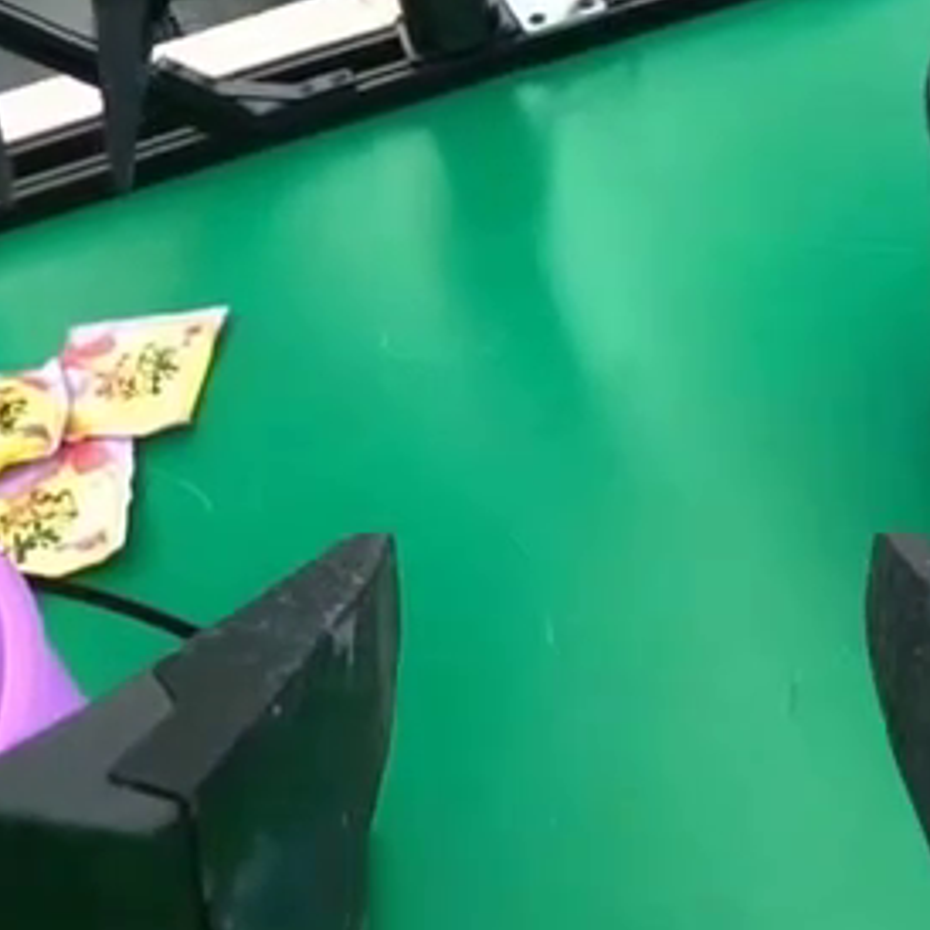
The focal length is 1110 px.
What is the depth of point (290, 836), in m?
0.073
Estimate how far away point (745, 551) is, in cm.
38.1
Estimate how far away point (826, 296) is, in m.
0.461
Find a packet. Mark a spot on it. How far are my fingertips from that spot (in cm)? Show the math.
Where the fingertips would meet: at (635, 594), depth ≈ 10.9 cm
Packet: at (137, 361), depth ≈ 50.7 cm
Forward = object depth - fingertip depth = 50.7 - 10.9 = 39.8 cm
Right of the fingertips ≈ -19.0 cm
Down from the fingertips ≈ -3.9 cm
Total distance = √(forward² + right² + down²) = √(39.8² + (-19.0)² + (-3.9)²) = 44.3 cm
